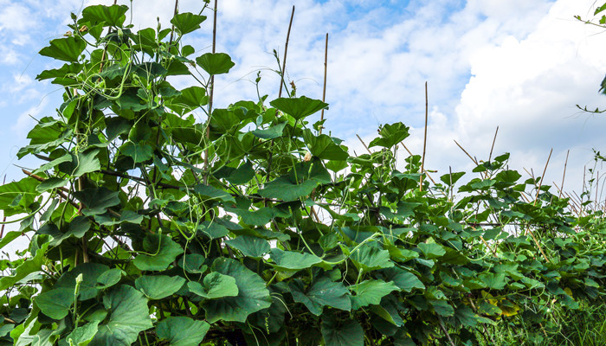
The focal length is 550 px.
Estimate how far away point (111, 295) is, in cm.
176.6
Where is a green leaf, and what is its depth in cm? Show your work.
Pixel: (245, 295)
Endpoints: (213, 323), (250, 271)
Size in pixels = sqrt((250 - 213)^2 + (323 - 271)^2) = 64 px
Real size ≈ 21.0 cm
Distance = focal length * real size / size in pixels = 550 * 21.0 / 64 = 180.5 cm
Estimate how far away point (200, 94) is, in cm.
224.9
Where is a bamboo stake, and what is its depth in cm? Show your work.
Pixel: (424, 143)
Endpoints: (421, 190), (426, 81)
Size in pixels = sqrt((426 - 421)^2 + (190 - 81)^2) = 109 px
Real size ≈ 66.5 cm
Distance = focal length * real size / size in pixels = 550 * 66.5 / 109 = 335.6 cm
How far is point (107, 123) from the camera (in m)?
2.04
